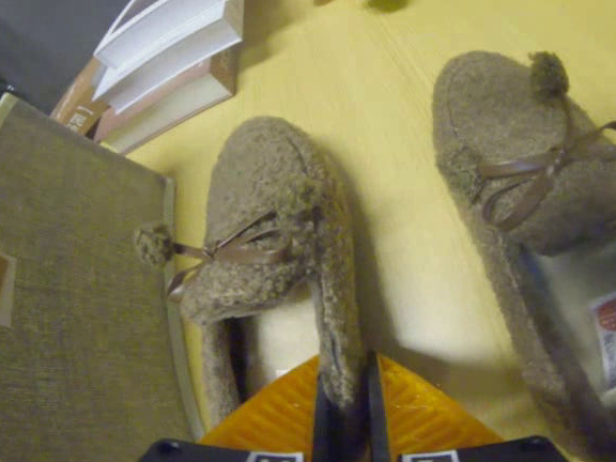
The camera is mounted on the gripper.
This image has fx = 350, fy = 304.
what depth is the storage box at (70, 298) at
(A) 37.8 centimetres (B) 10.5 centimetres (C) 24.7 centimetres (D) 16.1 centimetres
D
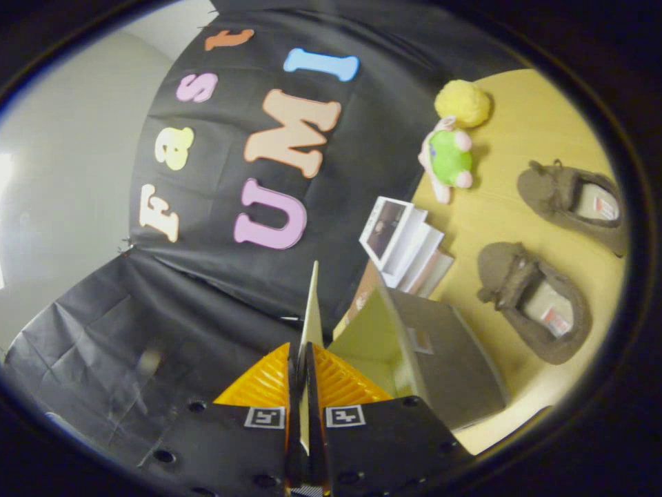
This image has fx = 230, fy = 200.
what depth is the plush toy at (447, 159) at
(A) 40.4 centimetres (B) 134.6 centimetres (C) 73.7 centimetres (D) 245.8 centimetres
A
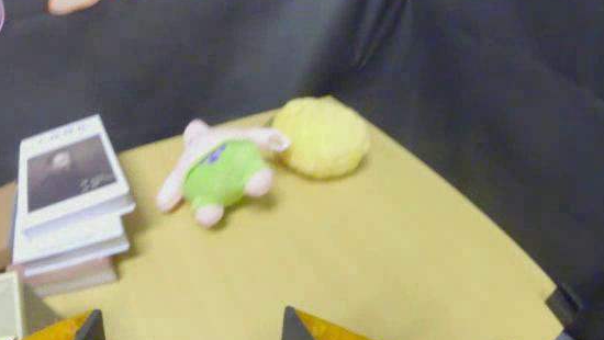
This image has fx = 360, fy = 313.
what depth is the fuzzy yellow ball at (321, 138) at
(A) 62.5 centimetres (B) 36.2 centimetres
A
